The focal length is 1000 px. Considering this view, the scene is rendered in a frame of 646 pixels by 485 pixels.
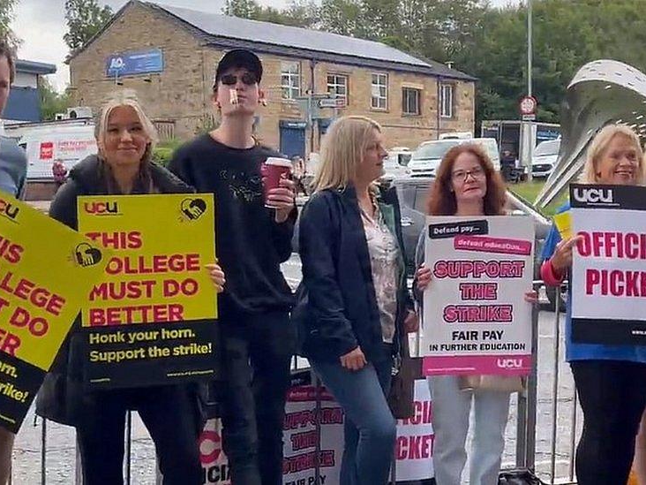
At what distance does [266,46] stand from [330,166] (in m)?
0.63

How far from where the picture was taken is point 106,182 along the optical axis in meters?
3.57

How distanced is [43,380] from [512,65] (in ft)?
10.2

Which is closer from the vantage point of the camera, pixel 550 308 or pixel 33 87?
pixel 33 87

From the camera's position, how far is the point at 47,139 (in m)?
3.91

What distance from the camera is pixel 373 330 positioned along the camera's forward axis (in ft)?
13.4

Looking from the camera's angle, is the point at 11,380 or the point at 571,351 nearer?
the point at 11,380

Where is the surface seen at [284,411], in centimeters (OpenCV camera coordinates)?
(-16, 71, 421)

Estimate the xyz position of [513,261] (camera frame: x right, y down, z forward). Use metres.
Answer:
(0.84, 0.09, 4.37)

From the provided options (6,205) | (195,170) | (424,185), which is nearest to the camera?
(6,205)

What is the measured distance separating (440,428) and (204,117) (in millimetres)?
1677

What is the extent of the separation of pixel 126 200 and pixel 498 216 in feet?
5.45

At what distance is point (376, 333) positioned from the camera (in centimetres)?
410

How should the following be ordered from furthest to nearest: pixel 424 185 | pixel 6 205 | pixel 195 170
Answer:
pixel 424 185, pixel 195 170, pixel 6 205

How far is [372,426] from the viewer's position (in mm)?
4072

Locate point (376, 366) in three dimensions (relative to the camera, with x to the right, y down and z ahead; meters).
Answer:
(0.22, 0.52, 4.16)

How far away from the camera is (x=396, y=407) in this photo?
4.34 metres

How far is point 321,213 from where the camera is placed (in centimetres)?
407

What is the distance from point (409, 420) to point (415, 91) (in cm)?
160

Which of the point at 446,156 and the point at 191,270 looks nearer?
the point at 191,270

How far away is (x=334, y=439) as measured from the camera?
4.65 meters

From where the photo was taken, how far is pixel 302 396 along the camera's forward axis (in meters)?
4.53

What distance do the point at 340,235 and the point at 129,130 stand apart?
993 mm
